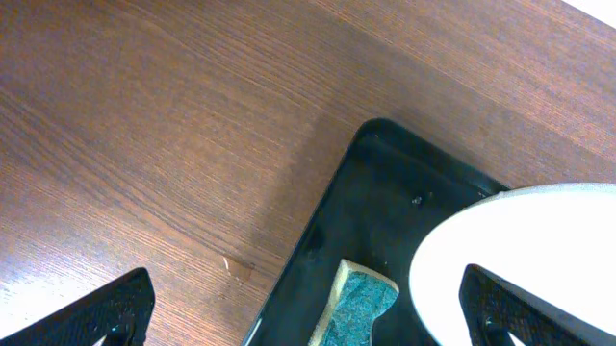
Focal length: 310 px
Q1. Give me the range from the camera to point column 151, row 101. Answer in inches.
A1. About 12.0 in.

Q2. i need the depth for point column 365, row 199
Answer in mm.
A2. It's about 308 mm away.

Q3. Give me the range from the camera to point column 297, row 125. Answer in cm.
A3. 31.4 cm from the camera.

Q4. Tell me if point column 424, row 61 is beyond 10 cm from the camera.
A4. yes

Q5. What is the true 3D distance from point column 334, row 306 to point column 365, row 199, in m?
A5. Straight line: 0.103 m.

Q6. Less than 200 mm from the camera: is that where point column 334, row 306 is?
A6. no

